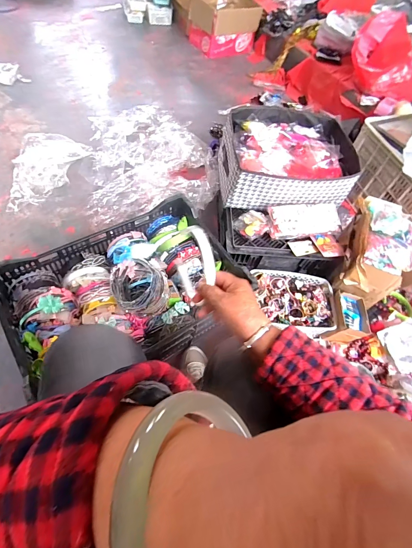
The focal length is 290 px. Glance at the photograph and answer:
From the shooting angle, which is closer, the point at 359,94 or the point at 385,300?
the point at 385,300

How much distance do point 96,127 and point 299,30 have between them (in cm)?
168.9

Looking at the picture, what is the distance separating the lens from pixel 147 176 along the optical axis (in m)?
1.19

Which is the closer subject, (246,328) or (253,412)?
(246,328)

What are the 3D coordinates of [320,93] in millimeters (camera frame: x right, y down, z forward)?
(706, -1117, 1797)

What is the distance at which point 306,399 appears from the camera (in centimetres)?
33.4

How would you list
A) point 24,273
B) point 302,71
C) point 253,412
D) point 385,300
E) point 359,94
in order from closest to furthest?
1. point 253,412
2. point 24,273
3. point 385,300
4. point 359,94
5. point 302,71

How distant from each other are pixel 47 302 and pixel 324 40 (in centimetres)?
224.2

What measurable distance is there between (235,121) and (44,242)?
81.5 centimetres

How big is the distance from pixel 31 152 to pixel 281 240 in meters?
1.03

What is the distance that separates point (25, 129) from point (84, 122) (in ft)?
0.89

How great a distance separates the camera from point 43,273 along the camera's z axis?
0.81 meters

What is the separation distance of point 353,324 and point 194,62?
2066 mm

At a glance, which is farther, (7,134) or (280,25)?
(280,25)

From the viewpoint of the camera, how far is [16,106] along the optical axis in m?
1.45

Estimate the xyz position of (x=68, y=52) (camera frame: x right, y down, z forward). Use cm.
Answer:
(-87.7, -141.9, 185.0)

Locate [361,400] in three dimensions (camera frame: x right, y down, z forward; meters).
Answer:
(0.170, 0.139, 0.315)

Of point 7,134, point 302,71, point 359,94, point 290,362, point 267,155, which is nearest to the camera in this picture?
point 290,362

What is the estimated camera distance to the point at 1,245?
1030 mm

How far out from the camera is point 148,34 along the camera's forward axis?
216.6 cm

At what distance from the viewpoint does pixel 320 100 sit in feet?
5.95

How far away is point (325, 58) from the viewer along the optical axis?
1828mm

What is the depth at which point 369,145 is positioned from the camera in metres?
1.24
